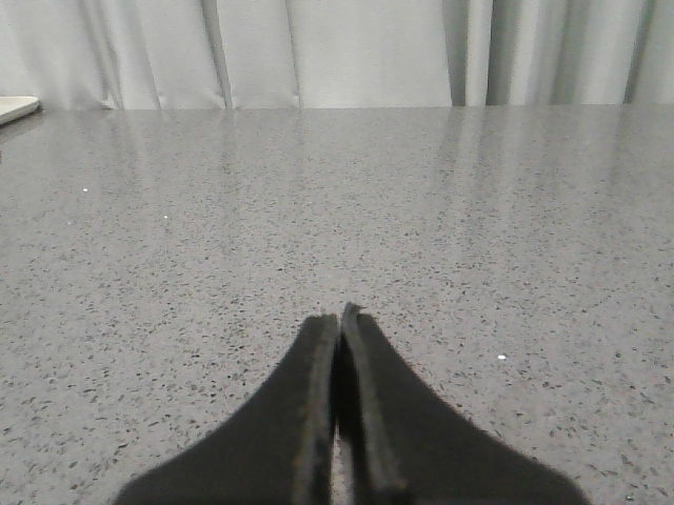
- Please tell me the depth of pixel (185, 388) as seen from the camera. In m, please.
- around 0.214 metres
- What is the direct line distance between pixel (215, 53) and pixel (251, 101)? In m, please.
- around 0.071 metres
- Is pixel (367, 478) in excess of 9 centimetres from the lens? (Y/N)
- N
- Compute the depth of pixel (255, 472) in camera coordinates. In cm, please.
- around 6.1 centimetres
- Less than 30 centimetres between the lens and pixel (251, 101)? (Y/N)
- N
